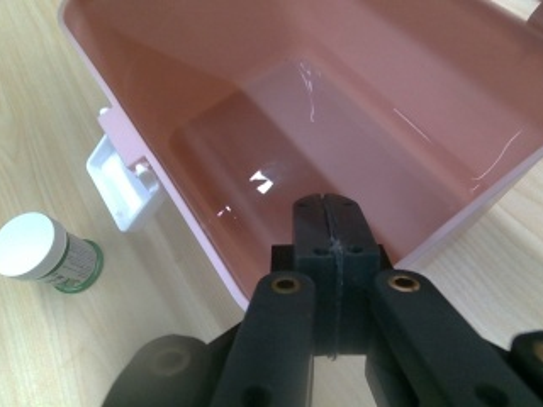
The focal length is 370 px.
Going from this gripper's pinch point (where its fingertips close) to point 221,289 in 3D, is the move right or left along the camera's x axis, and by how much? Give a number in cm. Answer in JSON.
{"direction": "left", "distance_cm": 4.8}

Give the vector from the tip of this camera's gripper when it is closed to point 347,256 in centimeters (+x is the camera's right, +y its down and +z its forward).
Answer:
(0.2, 0.5, -3.3)

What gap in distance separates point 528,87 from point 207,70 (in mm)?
216

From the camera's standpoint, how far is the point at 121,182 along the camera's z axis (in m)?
0.169

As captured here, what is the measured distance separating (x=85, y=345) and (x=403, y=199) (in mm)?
235

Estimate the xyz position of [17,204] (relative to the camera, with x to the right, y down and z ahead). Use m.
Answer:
(-0.205, 0.001, 0.308)

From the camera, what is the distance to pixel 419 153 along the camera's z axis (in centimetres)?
26.1

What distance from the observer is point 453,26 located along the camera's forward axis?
0.612 ft

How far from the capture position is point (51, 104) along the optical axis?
1.154 ft

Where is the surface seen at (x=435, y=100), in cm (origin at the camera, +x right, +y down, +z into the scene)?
(10.5, -6.6, 23.0)

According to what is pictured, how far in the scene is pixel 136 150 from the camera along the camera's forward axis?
0.509 ft

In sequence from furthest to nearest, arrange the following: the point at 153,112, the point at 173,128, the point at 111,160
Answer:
the point at 173,128, the point at 153,112, the point at 111,160

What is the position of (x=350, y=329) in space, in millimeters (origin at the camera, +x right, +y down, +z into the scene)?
(18, 28, 81)

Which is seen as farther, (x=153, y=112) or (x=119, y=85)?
(x=153, y=112)

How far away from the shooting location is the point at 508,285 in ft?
0.726

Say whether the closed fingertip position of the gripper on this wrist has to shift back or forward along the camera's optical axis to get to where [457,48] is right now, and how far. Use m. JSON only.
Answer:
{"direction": "forward", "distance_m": 0.081}

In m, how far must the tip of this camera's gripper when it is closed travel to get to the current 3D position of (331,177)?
0.161

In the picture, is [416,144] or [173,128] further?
[173,128]

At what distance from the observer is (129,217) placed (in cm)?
16.5

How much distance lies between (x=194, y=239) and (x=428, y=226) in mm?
163

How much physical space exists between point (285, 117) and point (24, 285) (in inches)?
9.10

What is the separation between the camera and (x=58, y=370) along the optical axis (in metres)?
0.245

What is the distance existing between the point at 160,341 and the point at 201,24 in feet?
0.821

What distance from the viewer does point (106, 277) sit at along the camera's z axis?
0.268m

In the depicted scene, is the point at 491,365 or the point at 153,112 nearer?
the point at 491,365

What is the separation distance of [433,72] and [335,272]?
7.39 inches

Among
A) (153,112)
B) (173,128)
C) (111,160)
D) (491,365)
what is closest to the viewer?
(491,365)
